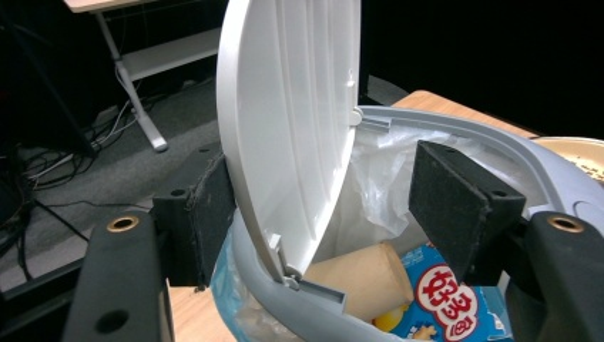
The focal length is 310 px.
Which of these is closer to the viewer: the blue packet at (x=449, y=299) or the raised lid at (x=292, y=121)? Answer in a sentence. Of the blue packet at (x=449, y=299) and the raised lid at (x=292, y=121), the camera is closer to the raised lid.
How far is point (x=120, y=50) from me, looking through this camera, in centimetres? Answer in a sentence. The distance between the lens and point (x=120, y=50) is 179.0 cm.
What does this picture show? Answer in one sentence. It shows a robot gripper over an open, lined bin that has a few items inside.
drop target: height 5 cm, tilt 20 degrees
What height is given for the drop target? 5 cm
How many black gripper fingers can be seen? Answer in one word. Two
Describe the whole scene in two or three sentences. A grey bin with a plastic liner stands on a light wooden surface with its white flap tilted up, and a brown paper-like item and a blue packet with red and white lettering are inside. Two black gripper fingers reach in from the left and right. Behind it are a grey floor, some loose cables and part of a white-legged table.
